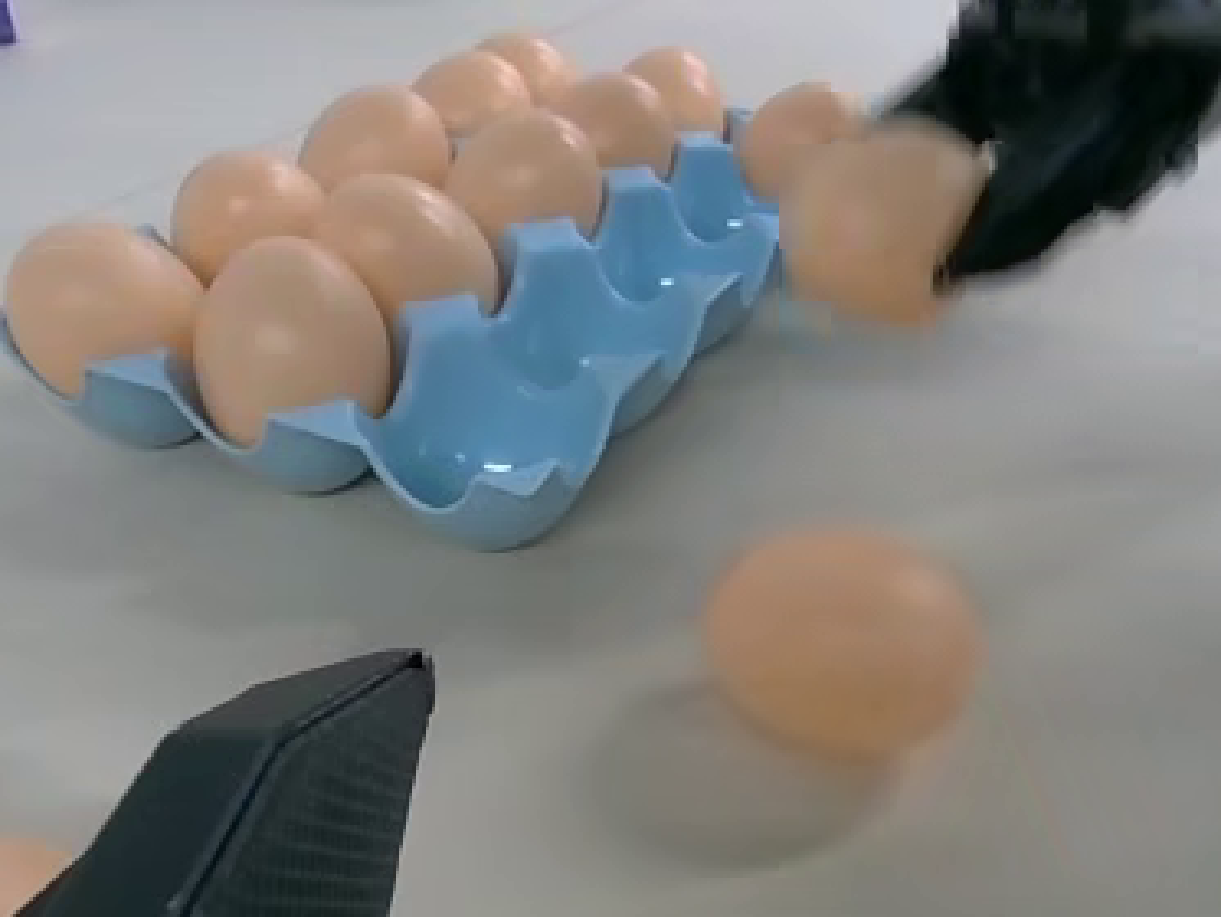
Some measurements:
the egg at pixel 99,289 depth value: 264 mm
width of the egg at pixel 99,289: 38 mm
